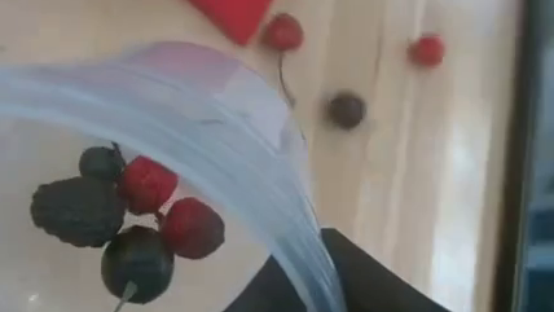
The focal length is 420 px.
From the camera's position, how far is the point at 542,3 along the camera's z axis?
0.456 m

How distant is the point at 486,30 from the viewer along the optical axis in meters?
0.434

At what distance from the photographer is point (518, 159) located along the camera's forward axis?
42.2 cm

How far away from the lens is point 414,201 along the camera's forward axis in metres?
0.348

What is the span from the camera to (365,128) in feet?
1.042

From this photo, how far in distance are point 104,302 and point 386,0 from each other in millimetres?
294

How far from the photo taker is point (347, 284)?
0.245 ft

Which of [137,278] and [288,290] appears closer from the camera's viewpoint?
[288,290]

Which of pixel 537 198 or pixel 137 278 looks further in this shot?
pixel 537 198

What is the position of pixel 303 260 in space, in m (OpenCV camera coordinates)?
(0.005, 0.020, 0.078)

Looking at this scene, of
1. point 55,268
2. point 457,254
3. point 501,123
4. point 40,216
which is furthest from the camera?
point 501,123

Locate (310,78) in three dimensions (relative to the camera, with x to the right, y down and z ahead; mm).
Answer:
(22, -51, 288)

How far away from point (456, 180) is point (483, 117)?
0.266 feet

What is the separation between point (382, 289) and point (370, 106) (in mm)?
263

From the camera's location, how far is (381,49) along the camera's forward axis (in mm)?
334

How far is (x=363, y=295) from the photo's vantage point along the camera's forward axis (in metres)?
0.069

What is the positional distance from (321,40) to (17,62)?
7.33 inches

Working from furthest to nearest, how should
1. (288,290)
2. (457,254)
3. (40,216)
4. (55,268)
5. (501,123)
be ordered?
(501,123) → (457,254) → (55,268) → (40,216) → (288,290)

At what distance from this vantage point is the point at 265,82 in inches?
10.43

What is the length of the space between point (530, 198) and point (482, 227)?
0.179ft

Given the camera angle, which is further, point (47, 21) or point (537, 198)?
point (537, 198)

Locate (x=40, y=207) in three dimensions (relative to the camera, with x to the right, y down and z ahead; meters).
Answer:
(-0.072, 0.016, 0.125)
